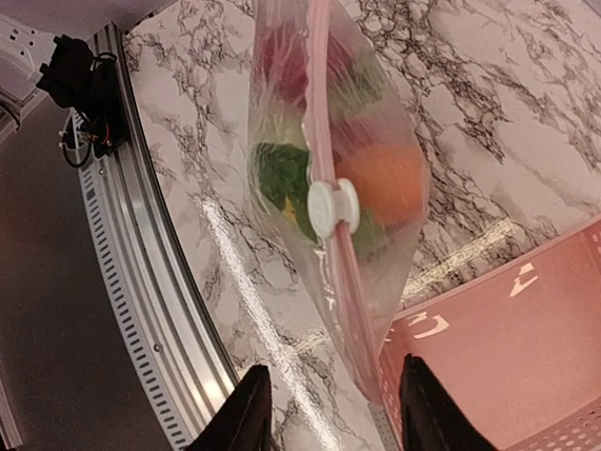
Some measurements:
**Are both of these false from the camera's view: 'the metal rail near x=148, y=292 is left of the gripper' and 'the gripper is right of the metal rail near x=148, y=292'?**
no

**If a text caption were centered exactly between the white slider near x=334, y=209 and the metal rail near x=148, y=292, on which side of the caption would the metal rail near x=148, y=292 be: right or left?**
left

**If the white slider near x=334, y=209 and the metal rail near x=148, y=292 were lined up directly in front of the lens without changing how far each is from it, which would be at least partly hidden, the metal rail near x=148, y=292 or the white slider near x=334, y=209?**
the metal rail

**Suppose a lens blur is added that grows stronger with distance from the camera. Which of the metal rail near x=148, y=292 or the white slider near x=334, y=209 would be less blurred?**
the white slider

